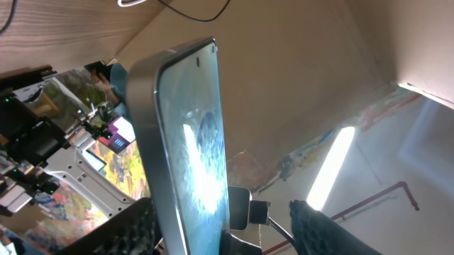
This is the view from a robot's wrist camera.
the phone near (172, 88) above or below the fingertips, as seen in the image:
above
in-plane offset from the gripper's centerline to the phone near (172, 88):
14 mm to the left; 54 mm up
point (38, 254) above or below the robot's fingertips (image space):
below
